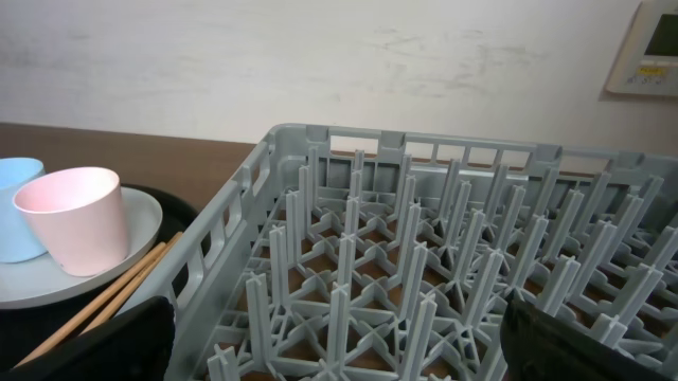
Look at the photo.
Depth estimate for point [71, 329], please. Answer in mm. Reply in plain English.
Measured from the camera, point [71, 329] is 269 mm away.
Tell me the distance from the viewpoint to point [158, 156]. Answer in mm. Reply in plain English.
The estimated depth of point [158, 156] from the camera is 578 mm.
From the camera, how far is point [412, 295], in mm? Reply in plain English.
The distance between the camera and point [412, 295] comes out to 269 mm.
